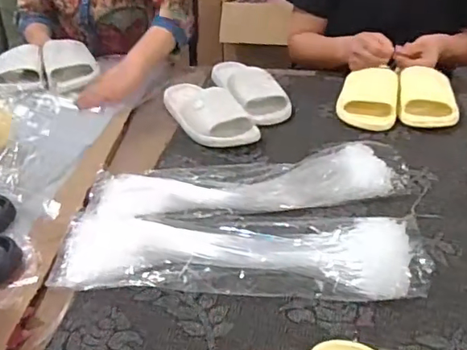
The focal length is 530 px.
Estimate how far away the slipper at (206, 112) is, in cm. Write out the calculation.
Edges: (164, 92), (260, 138)
Actual size across the view ≈ 19.7 cm
Apparent size = √((260 − 164)² + (138 − 92)²) = 106 px
Distance from the camera = focal length × actual size ÷ apparent size = 530 × 19.7 ÷ 106 = 98.5 cm
